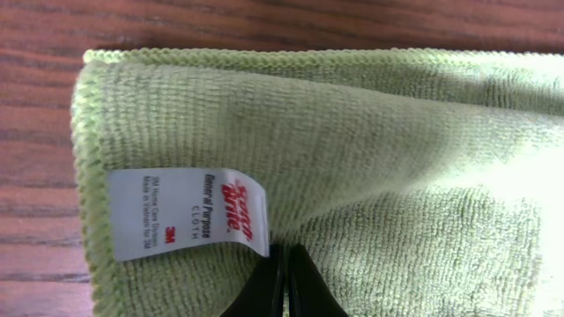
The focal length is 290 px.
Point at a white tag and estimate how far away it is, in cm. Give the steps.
Position in the image: (181, 208)
Edges: (111, 215), (265, 210)
Size in the image = √((265 − 111)² + (215 − 210)²) = 154 px
Actual size ≈ 4.3 cm
Depth = focal length × actual size ÷ size in the image = 290 × 4.3 ÷ 154 = 8.1 cm
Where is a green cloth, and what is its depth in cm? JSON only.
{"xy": [397, 142], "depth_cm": 8.6}
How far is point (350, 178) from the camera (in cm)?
8.7
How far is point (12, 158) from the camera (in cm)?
8.2
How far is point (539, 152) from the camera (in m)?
0.096
